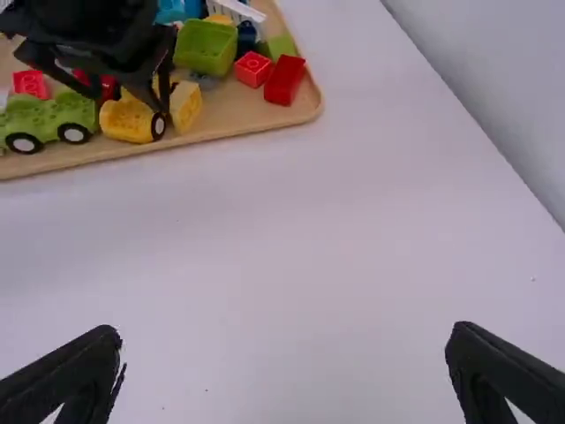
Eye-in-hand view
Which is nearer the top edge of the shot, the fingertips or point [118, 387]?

The fingertips are nearer the top of the shot than point [118, 387].

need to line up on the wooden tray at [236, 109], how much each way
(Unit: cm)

5.6 centimeters left and 0.9 centimeters up.

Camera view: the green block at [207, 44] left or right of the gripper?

Left!

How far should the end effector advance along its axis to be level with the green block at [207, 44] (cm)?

38.0 centimeters in the pointing direction.

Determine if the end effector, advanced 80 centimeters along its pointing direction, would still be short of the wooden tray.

no

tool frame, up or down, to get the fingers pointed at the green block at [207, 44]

Go up.

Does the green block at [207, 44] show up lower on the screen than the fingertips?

No.

